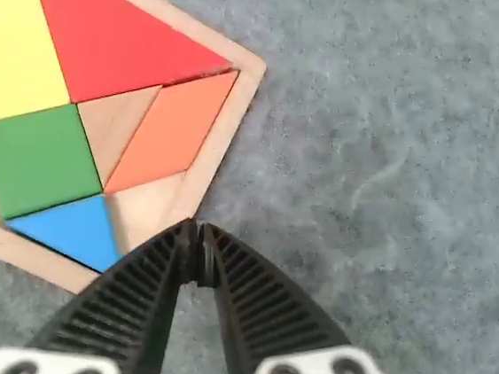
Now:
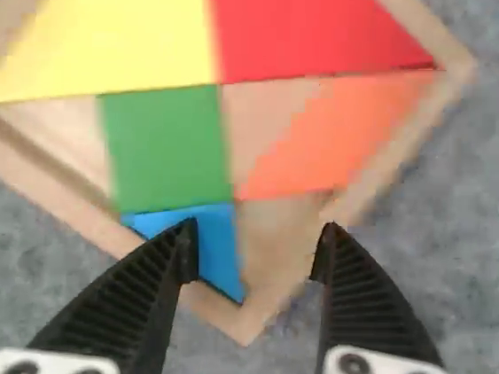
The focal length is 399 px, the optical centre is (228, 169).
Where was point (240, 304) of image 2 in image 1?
hidden
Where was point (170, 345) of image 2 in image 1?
hidden
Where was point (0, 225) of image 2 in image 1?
out of view
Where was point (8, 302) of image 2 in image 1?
out of view
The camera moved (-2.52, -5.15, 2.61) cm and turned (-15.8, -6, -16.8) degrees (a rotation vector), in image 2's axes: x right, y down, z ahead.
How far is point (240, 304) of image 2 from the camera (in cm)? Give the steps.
In image 1: hidden, so can't triangulate
Depth by eye ≈ 13.4 cm
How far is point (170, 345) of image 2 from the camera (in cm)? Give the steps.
In image 1: hidden, so can't triangulate
Depth by eye ≈ 13.9 cm
